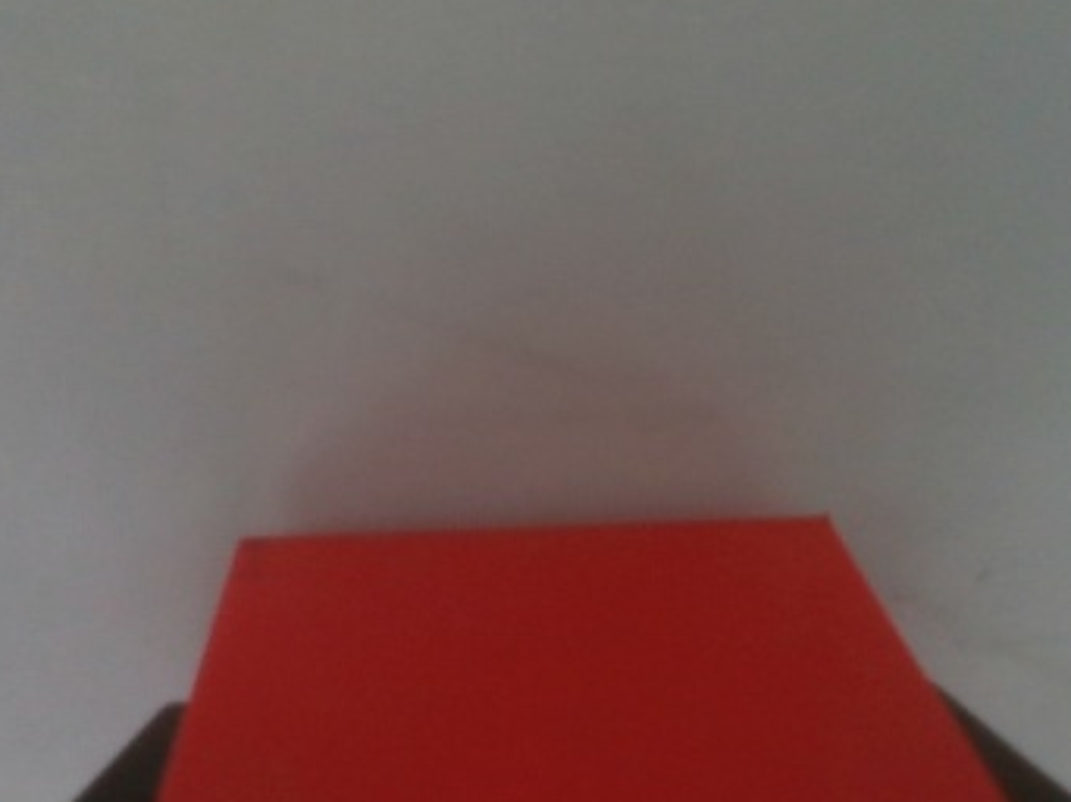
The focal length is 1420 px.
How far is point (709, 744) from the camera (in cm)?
9.6
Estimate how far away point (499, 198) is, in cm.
11.2
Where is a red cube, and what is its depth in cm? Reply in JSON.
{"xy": [574, 778], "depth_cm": 9.2}
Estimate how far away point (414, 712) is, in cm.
9.8
